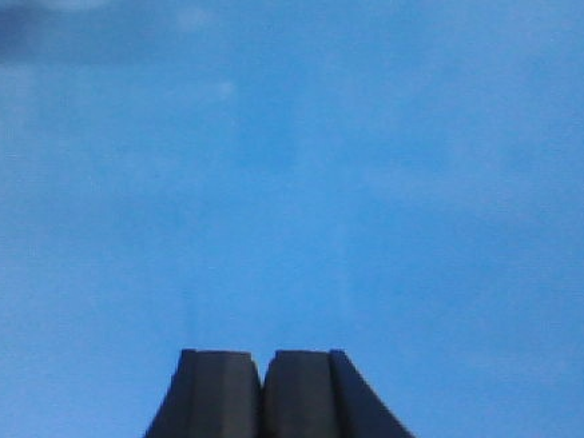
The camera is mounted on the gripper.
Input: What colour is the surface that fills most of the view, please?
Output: Bright blue.
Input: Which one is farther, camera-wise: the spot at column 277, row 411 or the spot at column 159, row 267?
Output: That's the spot at column 159, row 267.
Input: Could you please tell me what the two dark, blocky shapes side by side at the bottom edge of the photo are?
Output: They appear to be the fingers of the gripper that the camera is mounted on.
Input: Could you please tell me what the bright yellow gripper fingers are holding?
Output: The gripper fingers are actually dark grey or black rather than yellow, and they don't appear to be holding anything.
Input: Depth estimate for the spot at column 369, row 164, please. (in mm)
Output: Depth: 353 millimetres.
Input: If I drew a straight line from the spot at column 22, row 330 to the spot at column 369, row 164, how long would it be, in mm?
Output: 228 millimetres
